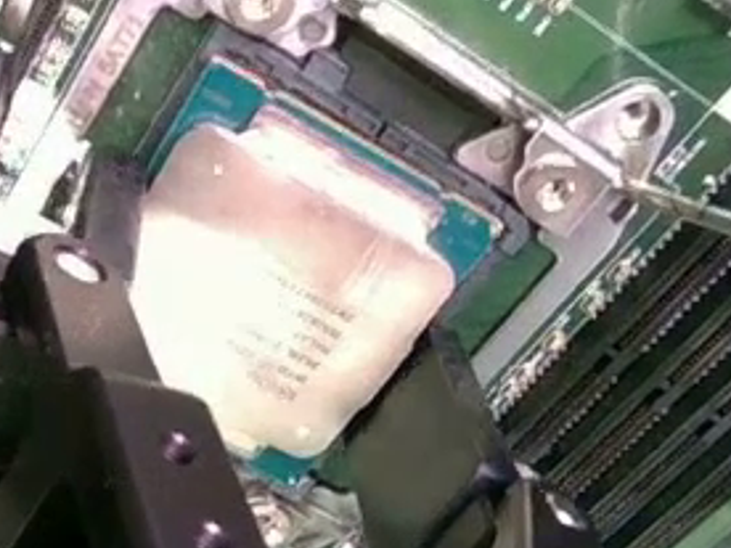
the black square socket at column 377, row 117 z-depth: 144 mm.
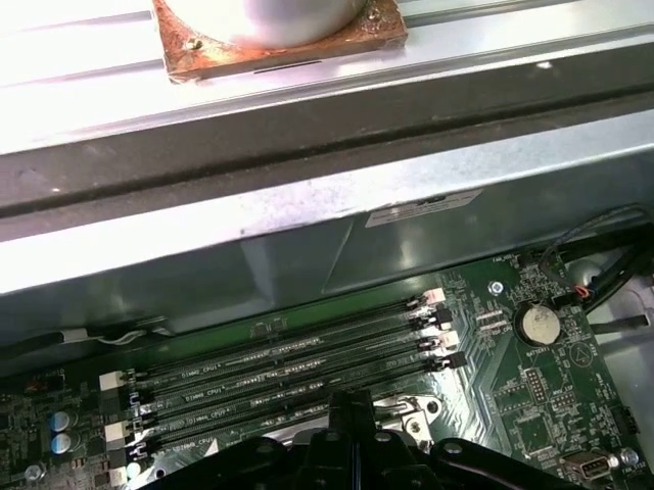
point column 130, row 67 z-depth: 252 mm.
